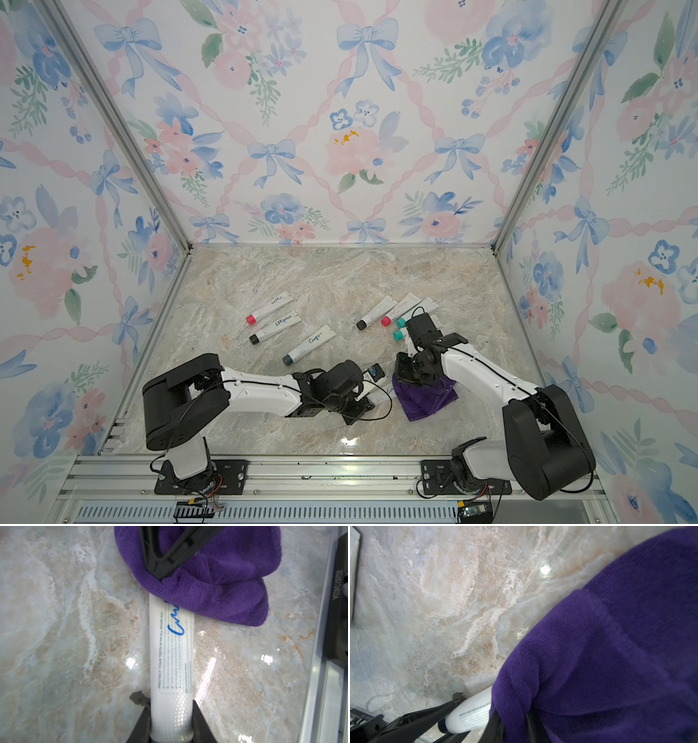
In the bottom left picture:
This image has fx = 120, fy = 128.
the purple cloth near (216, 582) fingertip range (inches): 4.0
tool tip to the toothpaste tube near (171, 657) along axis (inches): 0.4
